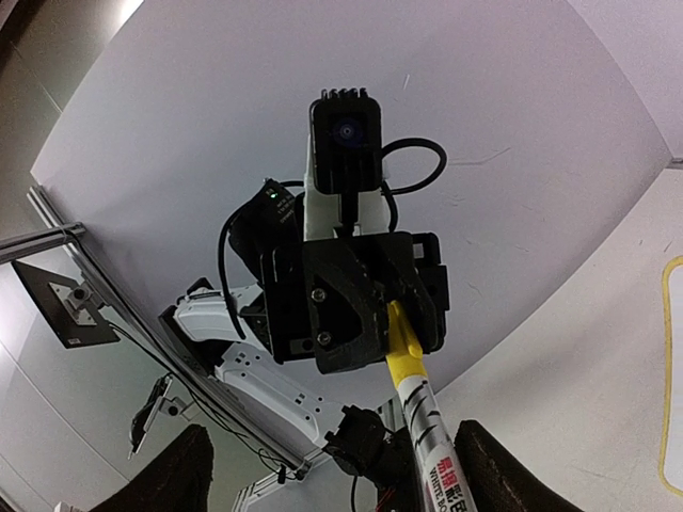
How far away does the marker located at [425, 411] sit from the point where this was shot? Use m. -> approximately 0.087 meters
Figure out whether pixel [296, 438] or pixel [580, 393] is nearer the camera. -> pixel [580, 393]
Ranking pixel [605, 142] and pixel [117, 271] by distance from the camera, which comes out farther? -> pixel [117, 271]
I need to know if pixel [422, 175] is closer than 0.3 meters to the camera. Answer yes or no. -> no
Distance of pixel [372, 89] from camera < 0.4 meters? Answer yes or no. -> no
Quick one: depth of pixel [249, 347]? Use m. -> approximately 0.529 meters
